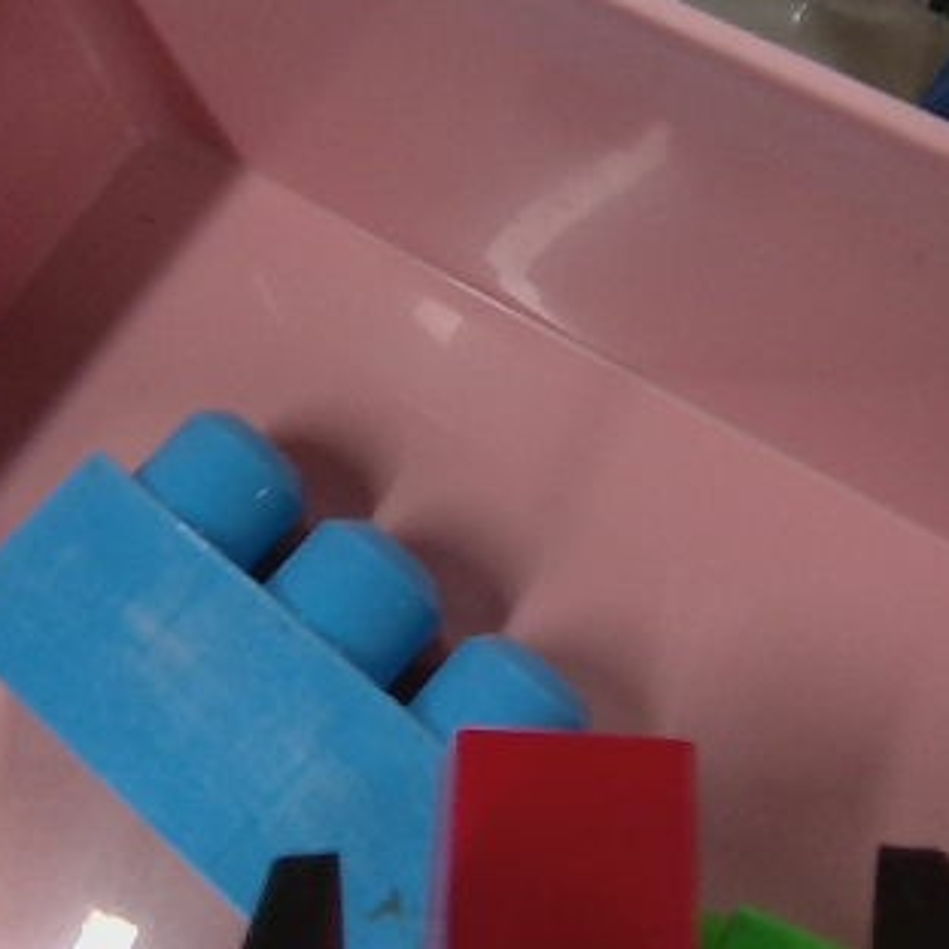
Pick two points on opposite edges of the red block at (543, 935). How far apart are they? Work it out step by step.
Physical span ≈ 2.7 cm
Endpoints: (445, 935), (698, 935)
Span in the image = 698 - 445 = 253 px
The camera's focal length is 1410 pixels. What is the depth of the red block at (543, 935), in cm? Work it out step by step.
Distance from the camera = focal length · physical span / span in the image = 1410 · 2.7 / 253 = 15.0 cm
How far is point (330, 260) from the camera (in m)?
0.28
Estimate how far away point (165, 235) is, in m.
0.29
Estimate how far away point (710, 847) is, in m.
0.24
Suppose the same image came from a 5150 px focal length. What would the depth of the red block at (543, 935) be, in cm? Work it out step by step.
Distance from the camera = focal length · physical span / span in the image = 5150 · 2.7 / 253 = 55.0 cm
